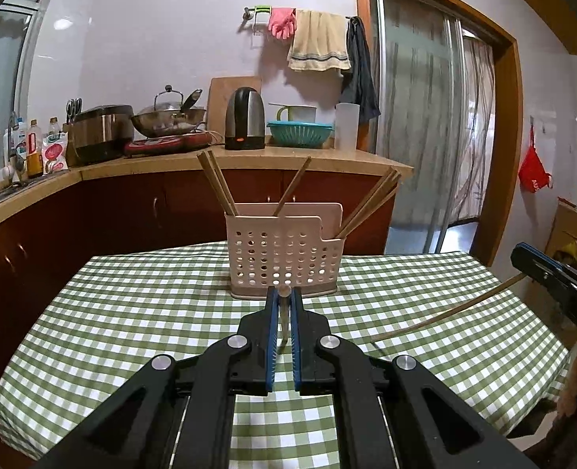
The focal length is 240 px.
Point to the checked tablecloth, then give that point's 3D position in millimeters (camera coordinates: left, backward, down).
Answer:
(127, 314), at (258, -314, 129)

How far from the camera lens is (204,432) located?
1.50 inches

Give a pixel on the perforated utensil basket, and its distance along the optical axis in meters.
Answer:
(281,257), 0.361 meters

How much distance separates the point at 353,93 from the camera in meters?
0.99

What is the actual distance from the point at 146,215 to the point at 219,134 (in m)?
0.56

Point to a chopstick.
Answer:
[283,292]

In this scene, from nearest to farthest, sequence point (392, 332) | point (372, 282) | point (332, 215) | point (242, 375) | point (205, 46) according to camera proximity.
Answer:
point (242, 375) < point (392, 332) < point (332, 215) < point (372, 282) < point (205, 46)

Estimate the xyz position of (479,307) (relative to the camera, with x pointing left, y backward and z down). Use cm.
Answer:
(-37.7, -35.6, 14.4)

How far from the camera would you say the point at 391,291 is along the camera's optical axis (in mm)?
419

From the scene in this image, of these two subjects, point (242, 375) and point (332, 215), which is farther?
point (332, 215)

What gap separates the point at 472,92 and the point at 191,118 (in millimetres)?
2007

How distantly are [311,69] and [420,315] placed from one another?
1.08m

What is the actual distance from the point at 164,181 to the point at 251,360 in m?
0.72

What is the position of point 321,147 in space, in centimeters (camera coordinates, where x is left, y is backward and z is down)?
(-14.6, -101.1, -37.8)

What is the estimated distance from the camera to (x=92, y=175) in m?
0.61

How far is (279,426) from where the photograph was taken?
7.61 inches

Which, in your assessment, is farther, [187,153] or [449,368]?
[187,153]

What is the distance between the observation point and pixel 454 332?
30.8 cm

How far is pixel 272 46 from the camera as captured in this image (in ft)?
3.13

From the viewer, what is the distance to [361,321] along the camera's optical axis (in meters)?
0.35
